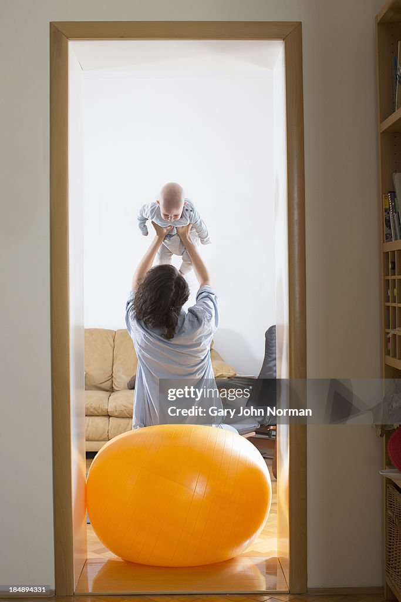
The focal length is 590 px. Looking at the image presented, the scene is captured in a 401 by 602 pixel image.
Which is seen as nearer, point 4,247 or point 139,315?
point 4,247

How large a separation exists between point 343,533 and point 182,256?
228 centimetres

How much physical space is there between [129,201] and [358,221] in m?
3.33

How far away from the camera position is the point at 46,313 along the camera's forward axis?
2355 mm

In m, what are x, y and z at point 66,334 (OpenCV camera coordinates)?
(-0.53, 0.13, 2.35)

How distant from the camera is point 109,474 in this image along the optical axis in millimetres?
2439

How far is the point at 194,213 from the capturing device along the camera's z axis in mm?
3826

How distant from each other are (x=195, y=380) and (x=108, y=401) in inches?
61.9

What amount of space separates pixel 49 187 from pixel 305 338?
1192 millimetres

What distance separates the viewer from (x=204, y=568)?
249 centimetres

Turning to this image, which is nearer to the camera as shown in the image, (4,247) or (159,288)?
(4,247)

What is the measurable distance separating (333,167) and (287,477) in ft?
4.16

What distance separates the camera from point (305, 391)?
2.38 meters

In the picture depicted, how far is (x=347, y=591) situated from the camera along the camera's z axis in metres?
2.38

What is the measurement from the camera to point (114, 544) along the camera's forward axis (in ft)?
7.95

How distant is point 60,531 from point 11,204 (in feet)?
4.31

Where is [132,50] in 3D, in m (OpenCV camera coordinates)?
(-0.28, -1.04, 2.45)

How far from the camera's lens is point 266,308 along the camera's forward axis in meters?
5.29

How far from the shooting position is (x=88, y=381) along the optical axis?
4.77 metres

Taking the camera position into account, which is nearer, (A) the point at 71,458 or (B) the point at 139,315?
(A) the point at 71,458

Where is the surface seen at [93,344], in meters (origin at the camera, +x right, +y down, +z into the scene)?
(-0.89, 0.36, 4.93)
